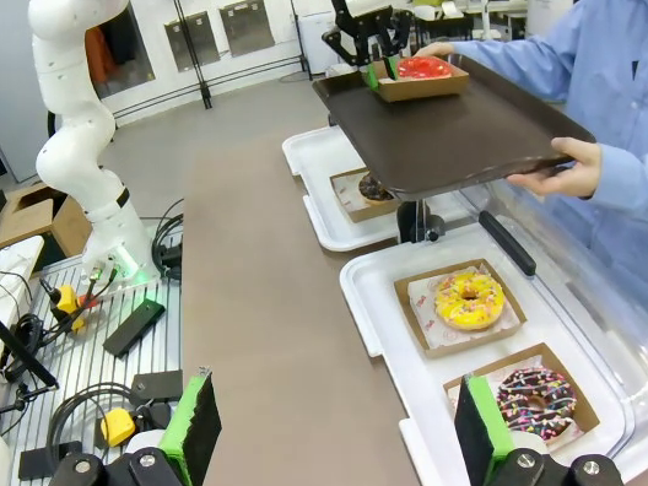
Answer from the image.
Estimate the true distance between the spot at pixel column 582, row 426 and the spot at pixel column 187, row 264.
67.5cm

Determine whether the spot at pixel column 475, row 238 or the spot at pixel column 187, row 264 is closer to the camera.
The spot at pixel column 475, row 238

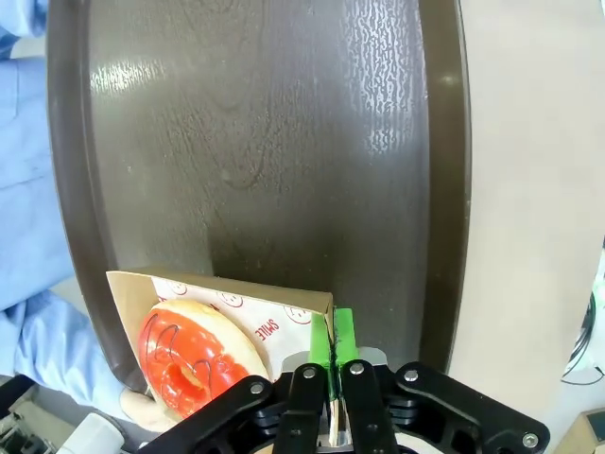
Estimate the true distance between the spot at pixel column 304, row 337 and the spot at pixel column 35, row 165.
47.7cm

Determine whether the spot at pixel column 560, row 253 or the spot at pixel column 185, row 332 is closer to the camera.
The spot at pixel column 185, row 332

